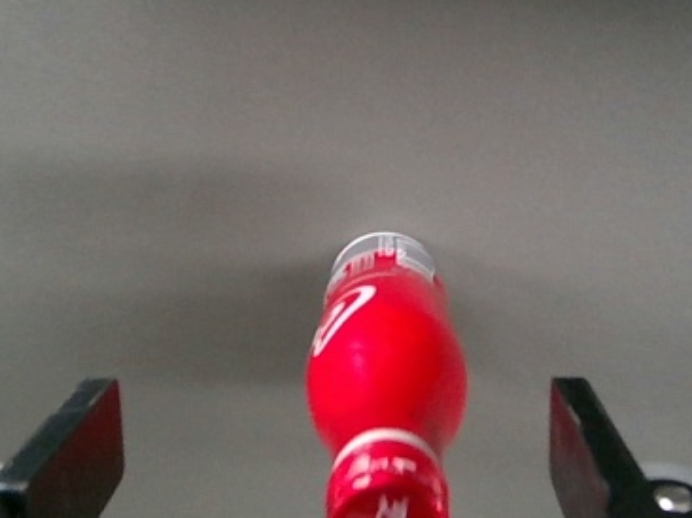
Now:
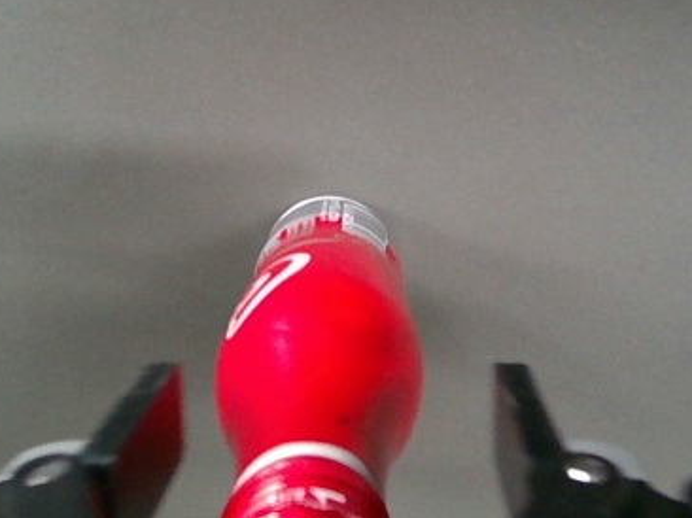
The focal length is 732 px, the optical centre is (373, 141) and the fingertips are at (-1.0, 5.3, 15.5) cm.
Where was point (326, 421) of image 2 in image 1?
[397, 414]
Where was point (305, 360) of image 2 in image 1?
[377, 370]
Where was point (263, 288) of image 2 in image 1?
[340, 316]
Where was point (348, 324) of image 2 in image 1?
[408, 341]
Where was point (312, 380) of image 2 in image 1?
[384, 385]
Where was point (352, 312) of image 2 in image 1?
[410, 333]
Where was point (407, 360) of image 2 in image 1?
[454, 367]
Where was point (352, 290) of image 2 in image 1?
[409, 315]
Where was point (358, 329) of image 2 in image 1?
[416, 345]
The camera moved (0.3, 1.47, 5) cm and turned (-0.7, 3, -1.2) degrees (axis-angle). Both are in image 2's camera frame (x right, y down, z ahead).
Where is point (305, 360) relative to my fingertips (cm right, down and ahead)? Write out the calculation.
Same point in image 1: (377, 370)
Lens distortion: small
With the camera's turn undone = (377, 370) rotated by (0.7, -3, 1.2) degrees = (334, 360)
Disparity in x = 334 - 305 = 29 px
Pixels from centre = 334 - 373 = -39 px
Depth = (focal length · move right - pixels from centre · move ahead) / disparity = (732 · 0.3 - (-39) · 5) / 29 = (219.6 - (-195)) / 29 = 414.6 / 29 = 14.3 cm
Right of the camera = (x - centre x) · depth / focal length = (305 - 373) · 14.3 / 732 = -1.3 cm
Down from the camera = (y - centre y) · depth / focal length = (360 - 141) · 14.3 / 732 = 4.3 cm
Offset = (right, down, depth) - fingertips = (-1.3, 4.3, 14.3) - (-1.0, 5.3, 15.5) = (-0.3, -1.0, -1.2) cm
If I closed now, would that point be between the fingertips? maybe
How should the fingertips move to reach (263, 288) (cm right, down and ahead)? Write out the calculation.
Same point in image 1: (340, 316)
Lens distortion: small
With the camera's turn undone = (340, 316) rotated by (0.7, -3, 1.2) degrees = (298, 306)
Disparity in x = 298 - 263 = 35 px
Pixels from centre = 298 - 373 = -75 px
Depth = (focal length · move right - pixels from centre · move ahead) / disparity = (732 · 0.3 - (-75) · 5) / 35 = (219.6 - (-375)) / 35 = 594.6 / 35 = 17.0 cm
Right of the camera = (x - centre x) · depth / focal length = (263 - 373) · 17.0 / 732 = -2.6 cm
Down from the camera = (y - centre y) · depth / focal length = (288 - 141) · 17.0 / 732 = 3.4 cm
Offset = (right, down, depth) - fingertips = (-2.6, 3.4, 17.0) - (-1.0, 5.3, 15.5) = (-1.6, -1.9, 1.5) cm
If I closed now, would that point be between the fingertips? no
